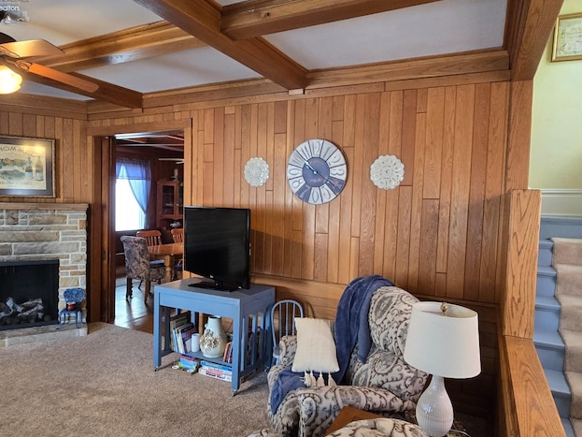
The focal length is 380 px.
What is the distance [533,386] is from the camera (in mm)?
1473

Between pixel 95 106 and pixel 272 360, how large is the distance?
132 inches

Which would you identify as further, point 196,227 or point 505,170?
point 196,227

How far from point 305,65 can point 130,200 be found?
5.82 m

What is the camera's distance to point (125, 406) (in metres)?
2.71

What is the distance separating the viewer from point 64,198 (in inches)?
170

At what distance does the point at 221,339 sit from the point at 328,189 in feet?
5.05

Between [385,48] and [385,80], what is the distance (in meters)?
0.35

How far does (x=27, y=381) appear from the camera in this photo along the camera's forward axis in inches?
120

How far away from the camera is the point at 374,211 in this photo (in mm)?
2955

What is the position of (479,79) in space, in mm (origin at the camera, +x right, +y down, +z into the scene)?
(1282, -946, 2586)

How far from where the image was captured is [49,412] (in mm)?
2625

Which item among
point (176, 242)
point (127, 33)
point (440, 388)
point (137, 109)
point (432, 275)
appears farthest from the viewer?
point (176, 242)

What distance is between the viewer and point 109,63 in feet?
8.67

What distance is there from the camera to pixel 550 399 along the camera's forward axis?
54.3 inches

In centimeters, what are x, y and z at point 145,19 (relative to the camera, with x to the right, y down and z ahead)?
(-83, -114, 219)

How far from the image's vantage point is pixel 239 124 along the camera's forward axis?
350 cm

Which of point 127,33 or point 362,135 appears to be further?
point 362,135

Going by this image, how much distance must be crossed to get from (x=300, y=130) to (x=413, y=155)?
3.15ft

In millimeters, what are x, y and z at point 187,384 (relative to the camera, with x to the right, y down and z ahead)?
(-827, 1318, 3059)

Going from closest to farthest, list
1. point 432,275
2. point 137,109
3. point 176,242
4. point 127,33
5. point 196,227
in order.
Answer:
point 127,33 → point 432,275 → point 196,227 → point 137,109 → point 176,242

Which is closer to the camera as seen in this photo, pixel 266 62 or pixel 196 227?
pixel 266 62

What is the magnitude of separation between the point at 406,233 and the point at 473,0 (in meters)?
1.54
